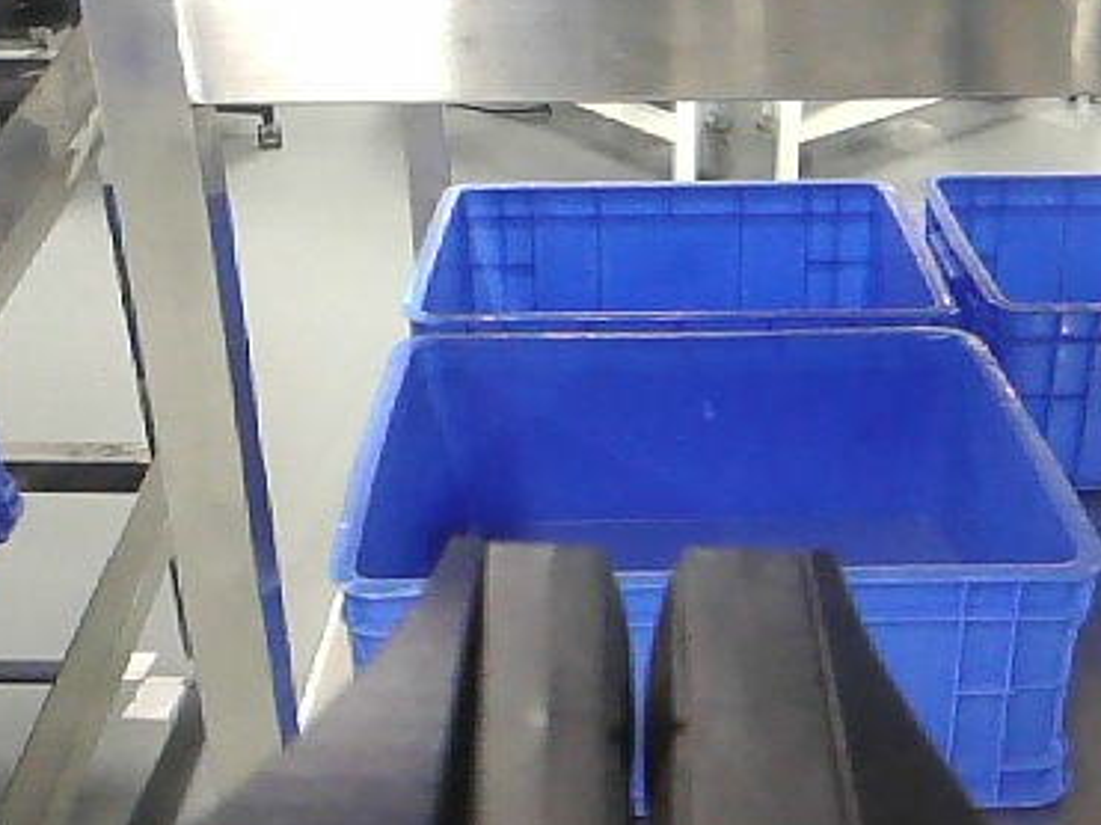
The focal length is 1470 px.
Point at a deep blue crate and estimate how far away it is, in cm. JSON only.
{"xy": [871, 446], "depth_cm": 109.4}
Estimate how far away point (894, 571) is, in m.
0.786
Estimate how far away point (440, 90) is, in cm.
60.4
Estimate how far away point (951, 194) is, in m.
1.312
